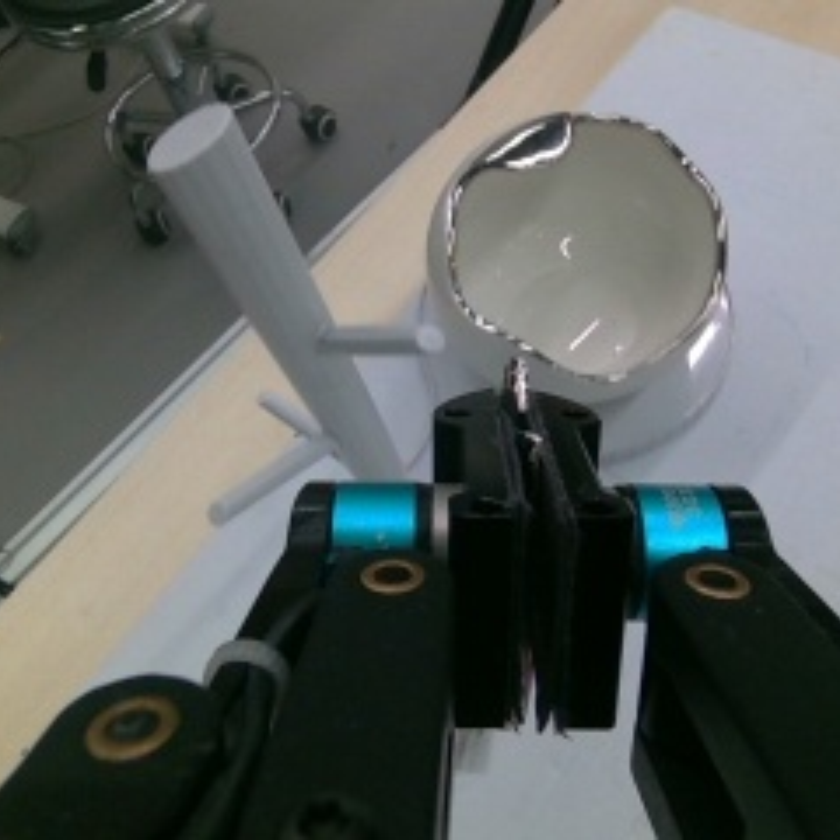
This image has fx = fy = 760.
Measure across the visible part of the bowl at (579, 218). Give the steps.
True size: about 13.0 cm
Opposite edges: (432, 259), (722, 259)
Size in the image = 722 - 432 = 290 px
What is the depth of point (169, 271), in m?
1.351
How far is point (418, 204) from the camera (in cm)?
49.8
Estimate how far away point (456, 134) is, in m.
0.522
